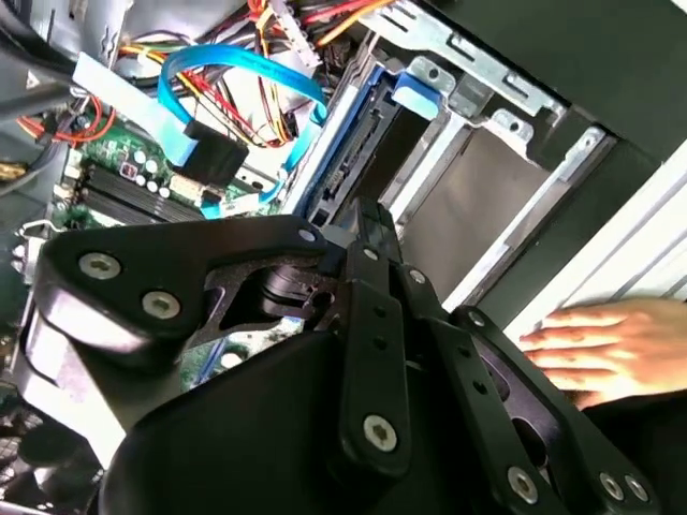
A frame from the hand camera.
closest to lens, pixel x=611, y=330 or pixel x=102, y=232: pixel x=102, y=232
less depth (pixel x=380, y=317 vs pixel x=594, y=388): pixel x=380, y=317
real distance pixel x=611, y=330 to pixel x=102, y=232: 41.3 centimetres
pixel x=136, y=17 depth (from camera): 27.6 centimetres
